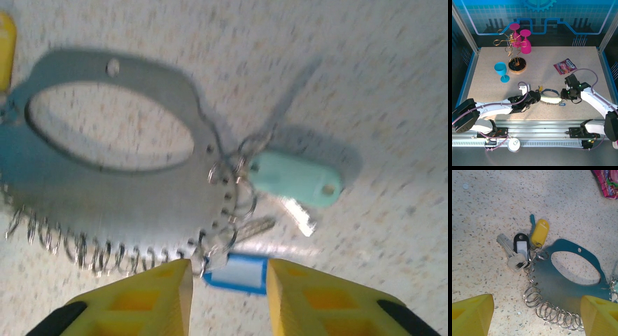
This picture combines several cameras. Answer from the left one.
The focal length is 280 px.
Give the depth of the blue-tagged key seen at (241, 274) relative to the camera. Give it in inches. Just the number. 6.4
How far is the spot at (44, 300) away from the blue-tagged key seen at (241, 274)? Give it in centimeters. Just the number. 15.6
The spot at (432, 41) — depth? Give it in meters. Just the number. 0.122
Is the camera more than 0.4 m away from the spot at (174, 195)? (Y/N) N
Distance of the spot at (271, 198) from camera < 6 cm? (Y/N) N
